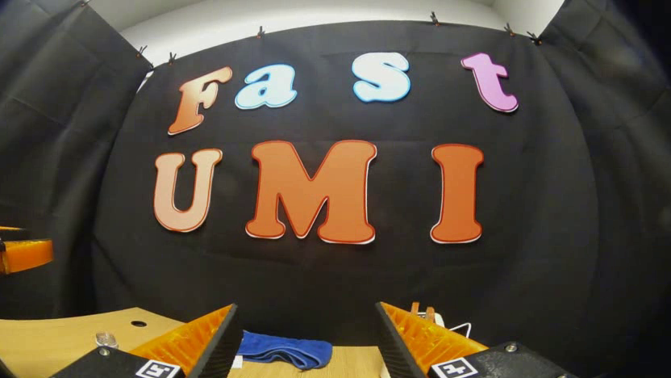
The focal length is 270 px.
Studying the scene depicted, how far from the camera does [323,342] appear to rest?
0.577 m

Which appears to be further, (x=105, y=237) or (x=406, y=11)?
(x=406, y=11)

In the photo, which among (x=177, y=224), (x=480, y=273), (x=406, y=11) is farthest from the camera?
(x=406, y=11)

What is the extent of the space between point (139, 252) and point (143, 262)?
0.041 metres

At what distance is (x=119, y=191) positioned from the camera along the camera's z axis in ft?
2.379

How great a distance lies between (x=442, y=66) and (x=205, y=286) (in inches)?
40.99

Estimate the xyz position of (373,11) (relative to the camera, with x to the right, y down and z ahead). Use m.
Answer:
(0.226, -1.003, 0.994)

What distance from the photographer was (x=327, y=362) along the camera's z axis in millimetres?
480

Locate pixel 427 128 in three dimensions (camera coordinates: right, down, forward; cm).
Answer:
(24.4, -17.6, 62.7)

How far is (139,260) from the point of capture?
2.129 feet

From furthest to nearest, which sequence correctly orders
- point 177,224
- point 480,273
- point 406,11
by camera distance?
point 406,11 > point 177,224 > point 480,273

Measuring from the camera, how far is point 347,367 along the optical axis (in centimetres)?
47.4

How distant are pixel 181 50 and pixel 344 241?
144.5 centimetres

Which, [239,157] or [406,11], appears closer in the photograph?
[239,157]

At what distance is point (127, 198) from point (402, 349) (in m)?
0.999

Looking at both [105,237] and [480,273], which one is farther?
[105,237]

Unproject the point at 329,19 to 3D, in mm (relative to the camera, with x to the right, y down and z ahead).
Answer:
(0, -918, 987)

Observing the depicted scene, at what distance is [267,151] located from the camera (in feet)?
2.227

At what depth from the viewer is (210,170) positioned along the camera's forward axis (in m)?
0.686

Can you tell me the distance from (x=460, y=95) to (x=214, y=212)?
2.623ft

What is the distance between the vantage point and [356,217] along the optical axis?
0.612 metres

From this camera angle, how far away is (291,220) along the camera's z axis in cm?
63.2

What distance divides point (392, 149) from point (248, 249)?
473 millimetres
